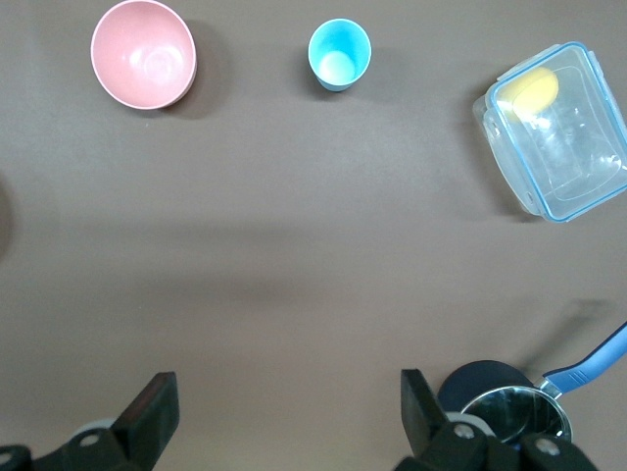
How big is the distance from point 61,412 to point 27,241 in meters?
0.29

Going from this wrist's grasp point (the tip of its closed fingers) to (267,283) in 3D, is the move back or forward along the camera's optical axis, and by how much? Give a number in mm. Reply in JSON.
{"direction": "forward", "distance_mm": 415}

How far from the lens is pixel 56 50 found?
0.53 metres

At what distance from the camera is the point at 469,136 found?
540mm

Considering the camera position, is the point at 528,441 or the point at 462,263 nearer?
the point at 528,441

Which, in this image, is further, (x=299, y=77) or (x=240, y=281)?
(x=240, y=281)

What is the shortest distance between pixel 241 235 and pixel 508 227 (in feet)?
1.31

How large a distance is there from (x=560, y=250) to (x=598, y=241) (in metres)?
0.06

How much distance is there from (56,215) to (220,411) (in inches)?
15.68

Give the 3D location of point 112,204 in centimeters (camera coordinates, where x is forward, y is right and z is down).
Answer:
(56.4, -30.5, -4.9)

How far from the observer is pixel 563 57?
17.83 inches

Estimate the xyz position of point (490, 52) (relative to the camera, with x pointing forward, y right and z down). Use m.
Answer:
(0.522, 0.242, -0.256)

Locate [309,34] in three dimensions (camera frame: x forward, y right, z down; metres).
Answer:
(0.523, -0.010, -0.280)

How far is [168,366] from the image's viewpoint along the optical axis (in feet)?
1.97

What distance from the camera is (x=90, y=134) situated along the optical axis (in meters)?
0.55

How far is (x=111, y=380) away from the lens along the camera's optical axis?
0.61 m

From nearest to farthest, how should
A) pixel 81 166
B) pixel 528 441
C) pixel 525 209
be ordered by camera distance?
pixel 528 441, pixel 525 209, pixel 81 166

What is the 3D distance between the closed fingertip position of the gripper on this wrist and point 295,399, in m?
0.49

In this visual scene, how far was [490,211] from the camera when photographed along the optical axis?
556 mm

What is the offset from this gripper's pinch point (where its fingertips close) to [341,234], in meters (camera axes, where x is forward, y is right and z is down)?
(0.402, 0.049, -0.064)

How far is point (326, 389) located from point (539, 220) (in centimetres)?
41.5

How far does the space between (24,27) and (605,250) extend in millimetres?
899

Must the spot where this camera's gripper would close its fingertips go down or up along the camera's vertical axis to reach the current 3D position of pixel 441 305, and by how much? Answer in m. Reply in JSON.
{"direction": "down", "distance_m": 0.045}

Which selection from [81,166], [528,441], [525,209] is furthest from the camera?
[81,166]

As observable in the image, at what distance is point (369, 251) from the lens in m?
0.57

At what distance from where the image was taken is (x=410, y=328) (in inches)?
23.09

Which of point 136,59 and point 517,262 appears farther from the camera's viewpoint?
point 517,262
